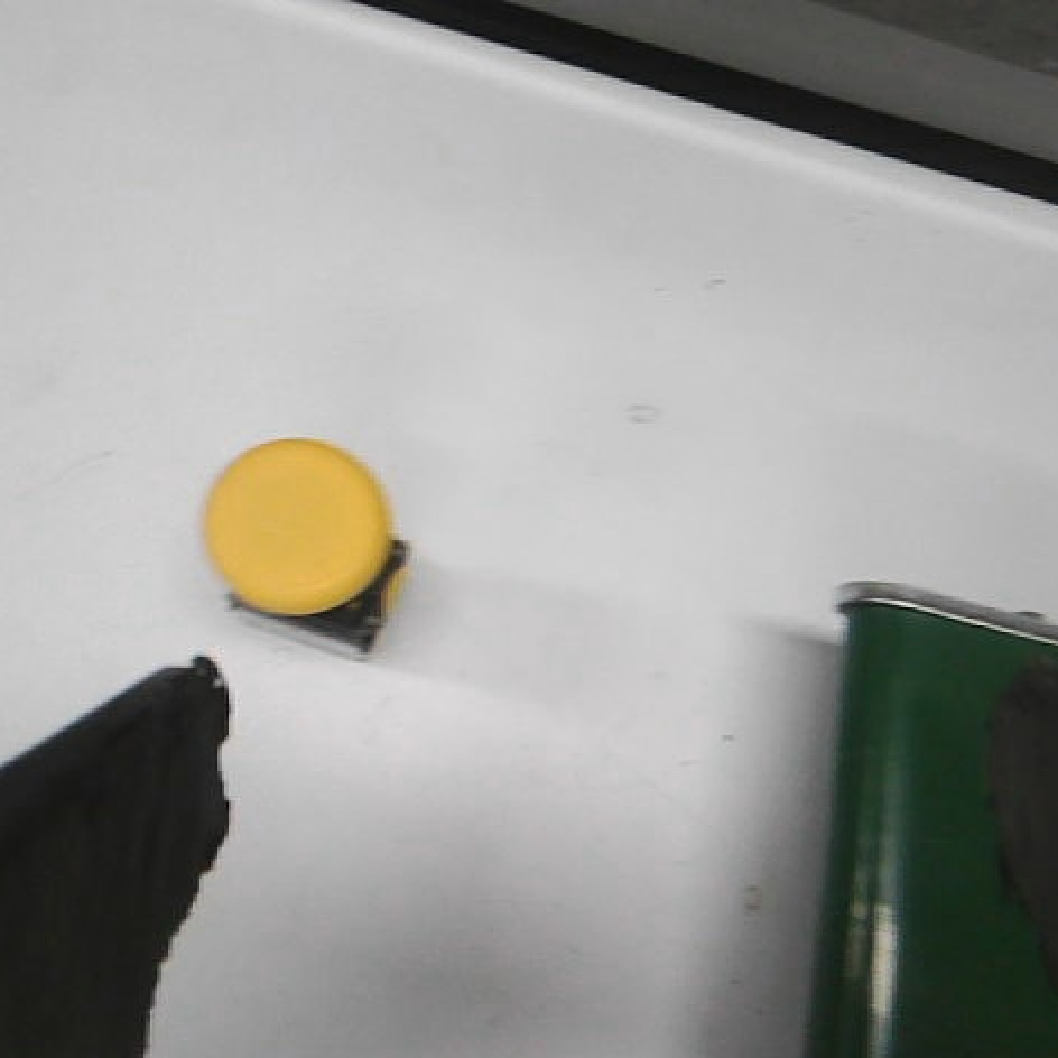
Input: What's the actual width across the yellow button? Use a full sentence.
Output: The true width of the yellow button is 1.4in.
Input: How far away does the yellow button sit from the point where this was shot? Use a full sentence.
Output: Looking through the camera, the yellow button is about 9.1in away.
